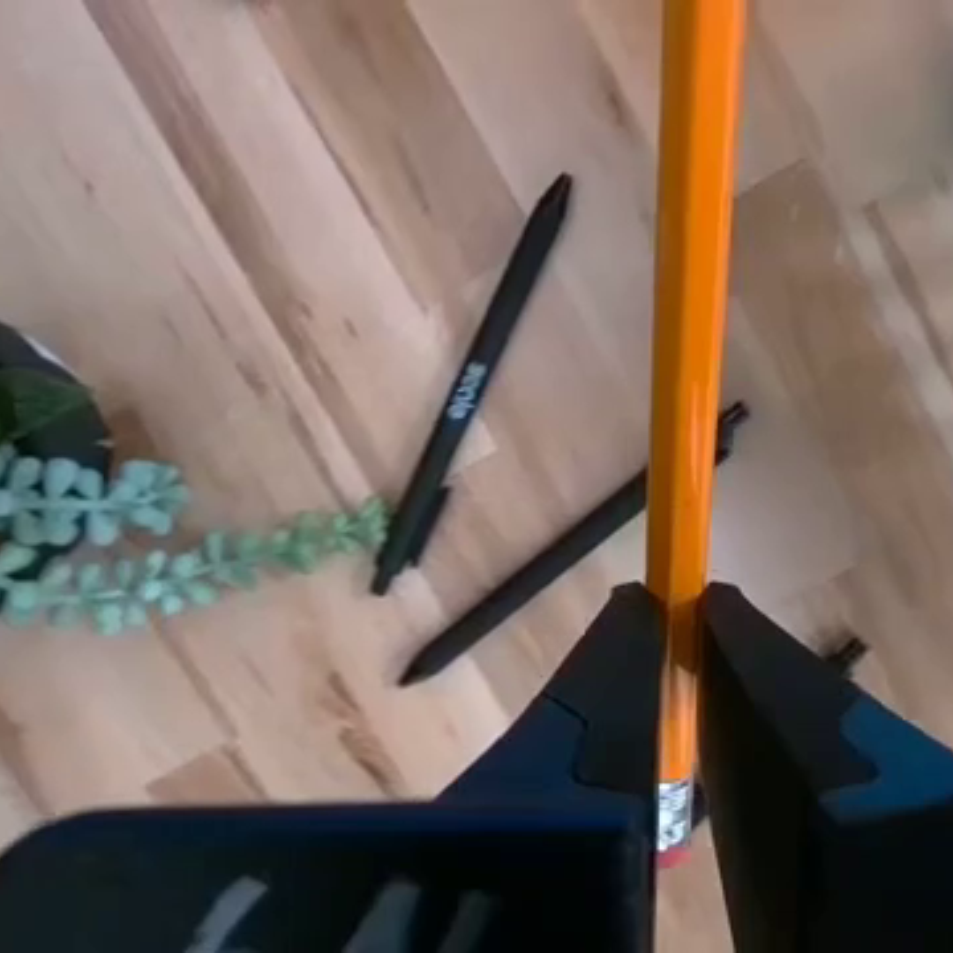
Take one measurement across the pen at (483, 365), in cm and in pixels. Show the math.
Real size ≈ 14.4 cm
Edges: (380, 595), (569, 175)
Apparent size = √((569 - 380)² + (595 - 175)²) = 461 px
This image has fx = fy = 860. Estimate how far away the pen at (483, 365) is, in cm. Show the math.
Depth = focal length × real size / apparent size = 860 × 14.4 / 461 = 26.9 cm
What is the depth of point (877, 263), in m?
0.26
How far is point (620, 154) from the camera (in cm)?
25.6
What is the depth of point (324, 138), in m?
0.26
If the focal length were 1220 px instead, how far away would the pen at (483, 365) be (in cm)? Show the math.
Depth = focal length × real size / apparent size = 1220 × 14.4 / 461 = 38.1 cm
